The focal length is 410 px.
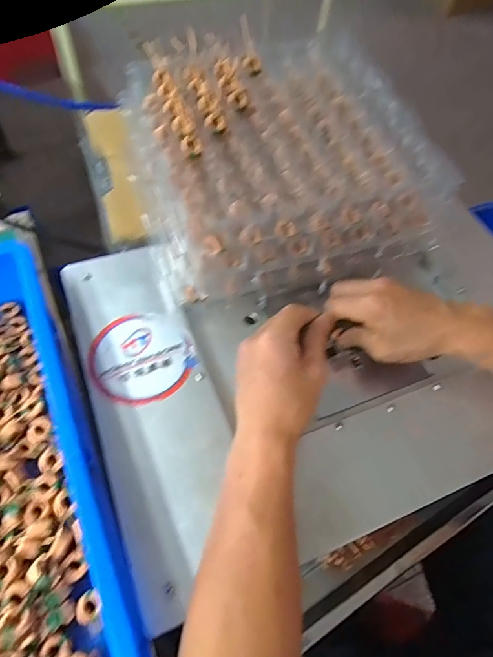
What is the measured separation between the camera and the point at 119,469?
13.39 inches

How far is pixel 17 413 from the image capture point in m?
0.374

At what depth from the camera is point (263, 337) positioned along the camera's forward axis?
13.18 inches

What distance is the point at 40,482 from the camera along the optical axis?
1.115ft

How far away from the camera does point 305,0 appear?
4.378 feet

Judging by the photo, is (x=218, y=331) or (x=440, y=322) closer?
(x=440, y=322)

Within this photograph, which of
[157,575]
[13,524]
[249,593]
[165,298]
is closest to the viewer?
[249,593]

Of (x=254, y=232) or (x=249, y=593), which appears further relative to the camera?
(x=254, y=232)

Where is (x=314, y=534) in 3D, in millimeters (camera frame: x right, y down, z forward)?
(54, 164, 331)

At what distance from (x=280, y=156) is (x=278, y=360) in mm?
241

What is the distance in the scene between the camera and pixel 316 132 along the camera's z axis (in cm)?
46.9

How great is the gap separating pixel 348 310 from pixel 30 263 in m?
0.310

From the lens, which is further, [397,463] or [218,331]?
[218,331]

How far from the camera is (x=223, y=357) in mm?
418

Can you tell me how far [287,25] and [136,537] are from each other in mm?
1637

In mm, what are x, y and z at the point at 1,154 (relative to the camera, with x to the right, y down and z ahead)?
(-803, -572, 1349)

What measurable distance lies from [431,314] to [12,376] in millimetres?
395

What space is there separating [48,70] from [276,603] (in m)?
1.617

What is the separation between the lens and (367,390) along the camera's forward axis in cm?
45.7

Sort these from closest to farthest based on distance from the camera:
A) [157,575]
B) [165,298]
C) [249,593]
[249,593] < [157,575] < [165,298]

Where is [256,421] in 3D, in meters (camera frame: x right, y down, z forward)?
(0.008, 0.072, 0.319)

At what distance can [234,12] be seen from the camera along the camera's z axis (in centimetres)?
135.9

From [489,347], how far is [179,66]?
444mm
